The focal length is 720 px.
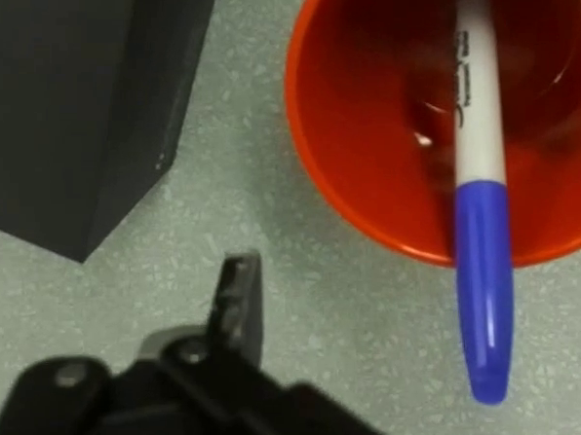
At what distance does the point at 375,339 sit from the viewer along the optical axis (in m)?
0.299

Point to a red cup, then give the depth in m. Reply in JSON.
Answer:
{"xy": [349, 163], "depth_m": 0.185}

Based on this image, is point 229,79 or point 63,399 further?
point 229,79

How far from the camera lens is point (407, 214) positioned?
0.187m

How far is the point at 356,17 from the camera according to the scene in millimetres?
194

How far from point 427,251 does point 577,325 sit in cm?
12.6

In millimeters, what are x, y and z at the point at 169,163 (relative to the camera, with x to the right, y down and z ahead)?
(-47, -21, 277)

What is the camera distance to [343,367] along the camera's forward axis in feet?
1.016

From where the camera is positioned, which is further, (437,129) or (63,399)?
(437,129)

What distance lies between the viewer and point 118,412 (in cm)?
11.0

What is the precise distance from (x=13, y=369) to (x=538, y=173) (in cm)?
28.0

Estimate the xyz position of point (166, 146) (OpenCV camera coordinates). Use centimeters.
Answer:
(-4.6, -2.6, 26.3)

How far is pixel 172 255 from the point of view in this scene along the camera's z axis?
1.000 feet

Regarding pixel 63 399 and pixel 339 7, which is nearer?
pixel 63 399

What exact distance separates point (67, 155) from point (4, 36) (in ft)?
0.117

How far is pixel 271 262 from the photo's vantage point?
29.4cm

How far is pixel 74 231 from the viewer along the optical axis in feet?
0.706

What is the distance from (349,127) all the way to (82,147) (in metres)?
0.075

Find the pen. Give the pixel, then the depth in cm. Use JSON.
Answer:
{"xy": [484, 249], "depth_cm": 16.3}
